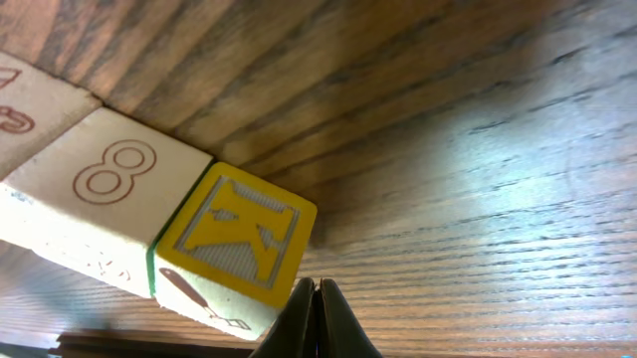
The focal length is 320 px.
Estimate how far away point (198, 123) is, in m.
0.08
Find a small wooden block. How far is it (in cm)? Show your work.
Location: (233, 242)
Edges: (170, 224), (293, 278)
Size in the image = √((293 − 170)² + (278 − 224)²) = 134 px
Actual size ≈ 3.1 cm
Distance from the camera = focal length × actual size / size in the image = 320 × 3.1 / 134 = 7.4 cm
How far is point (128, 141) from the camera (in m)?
0.08
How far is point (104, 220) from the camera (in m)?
0.07
